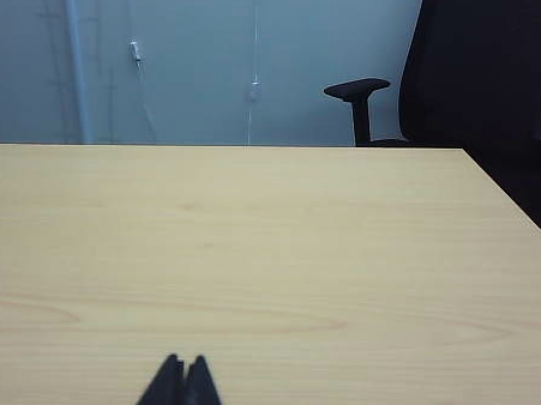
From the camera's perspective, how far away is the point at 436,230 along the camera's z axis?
0.529m

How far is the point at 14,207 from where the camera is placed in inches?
21.76

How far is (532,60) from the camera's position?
54.76 inches

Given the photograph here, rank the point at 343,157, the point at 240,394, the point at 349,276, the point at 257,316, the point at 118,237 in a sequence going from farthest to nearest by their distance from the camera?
1. the point at 343,157
2. the point at 118,237
3. the point at 349,276
4. the point at 257,316
5. the point at 240,394

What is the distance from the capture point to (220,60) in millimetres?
1802

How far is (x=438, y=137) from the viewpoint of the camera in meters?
1.613

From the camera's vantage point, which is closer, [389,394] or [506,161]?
[389,394]

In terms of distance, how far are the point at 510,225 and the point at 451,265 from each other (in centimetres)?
10.6

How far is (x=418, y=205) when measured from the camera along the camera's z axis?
22.72 inches

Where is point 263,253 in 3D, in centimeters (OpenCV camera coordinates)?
(-0.6, 4.5, 48.2)

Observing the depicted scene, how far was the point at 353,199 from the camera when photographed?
586mm

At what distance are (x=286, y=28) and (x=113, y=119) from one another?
27.03 inches

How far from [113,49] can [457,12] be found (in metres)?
1.080

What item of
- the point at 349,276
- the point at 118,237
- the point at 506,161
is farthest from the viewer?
the point at 506,161

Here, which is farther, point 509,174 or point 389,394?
point 509,174

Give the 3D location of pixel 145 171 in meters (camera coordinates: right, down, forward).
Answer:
(-0.150, -0.036, 0.646)

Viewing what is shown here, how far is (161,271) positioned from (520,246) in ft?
1.042

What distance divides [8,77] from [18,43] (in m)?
0.128

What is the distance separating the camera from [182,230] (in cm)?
51.8

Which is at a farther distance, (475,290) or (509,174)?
(509,174)

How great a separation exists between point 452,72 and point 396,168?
98.9 cm

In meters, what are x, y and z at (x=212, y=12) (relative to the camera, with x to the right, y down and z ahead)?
(-0.186, -0.617, 1.730)

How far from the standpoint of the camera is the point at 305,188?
2.001 ft
